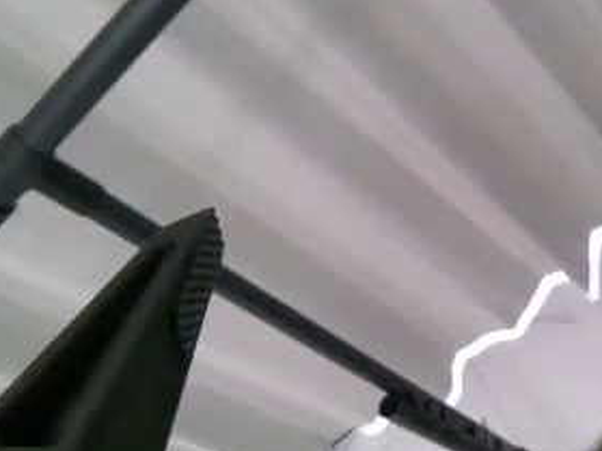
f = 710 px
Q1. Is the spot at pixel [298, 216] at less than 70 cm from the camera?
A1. No

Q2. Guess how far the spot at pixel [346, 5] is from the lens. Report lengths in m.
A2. 1.063 m

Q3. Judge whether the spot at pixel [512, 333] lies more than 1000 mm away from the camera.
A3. Yes

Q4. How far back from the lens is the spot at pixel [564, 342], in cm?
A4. 140.3 cm

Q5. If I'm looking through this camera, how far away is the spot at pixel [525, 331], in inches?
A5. 59.0 in

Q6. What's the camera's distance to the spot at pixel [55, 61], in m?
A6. 1.012 m

